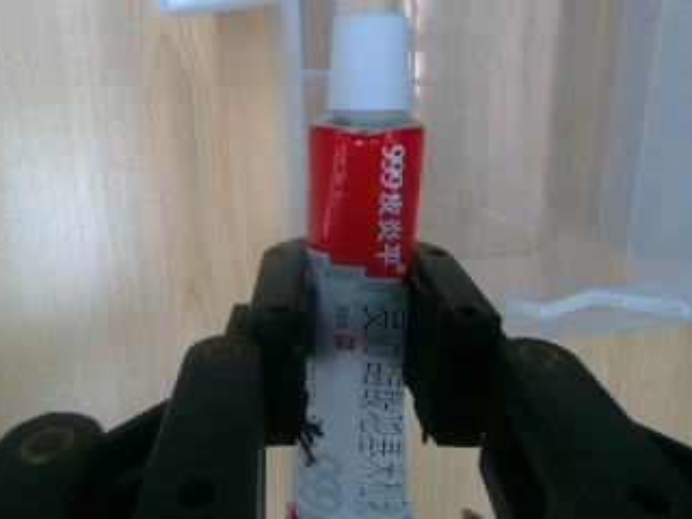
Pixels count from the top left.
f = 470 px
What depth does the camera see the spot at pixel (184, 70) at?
Approx. 22.6 centimeters
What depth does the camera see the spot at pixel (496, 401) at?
Approx. 7.7 centimeters
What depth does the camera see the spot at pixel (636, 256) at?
Approx. 32.2 centimeters
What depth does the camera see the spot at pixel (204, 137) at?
Approx. 23.5 centimeters
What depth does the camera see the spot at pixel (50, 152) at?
Approx. 21.8 centimeters
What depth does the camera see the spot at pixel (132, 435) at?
Approx. 6.4 centimeters
